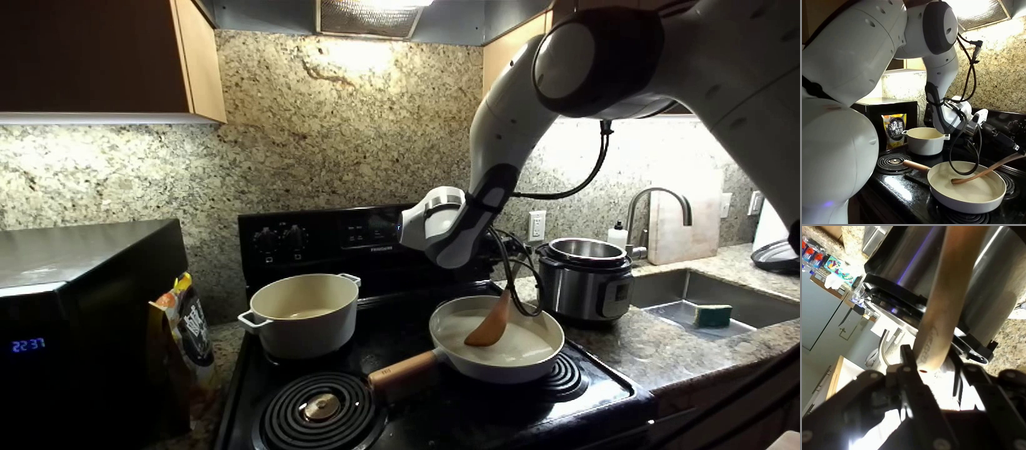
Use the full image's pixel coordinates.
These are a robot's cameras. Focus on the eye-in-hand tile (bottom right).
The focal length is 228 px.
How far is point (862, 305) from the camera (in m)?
1.601
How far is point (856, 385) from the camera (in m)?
0.113
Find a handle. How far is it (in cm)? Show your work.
Location: (948, 297)
Endpoints: (930, 291), (964, 302)
Span in the image = √((964 - 930)² + (302 - 291)²) = 36 px
True span ≈ 2.2 cm
Distance = focal length · true span / span in the image = 228 · 2.2 / 36 = 13.9 cm
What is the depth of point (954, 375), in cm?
14.0
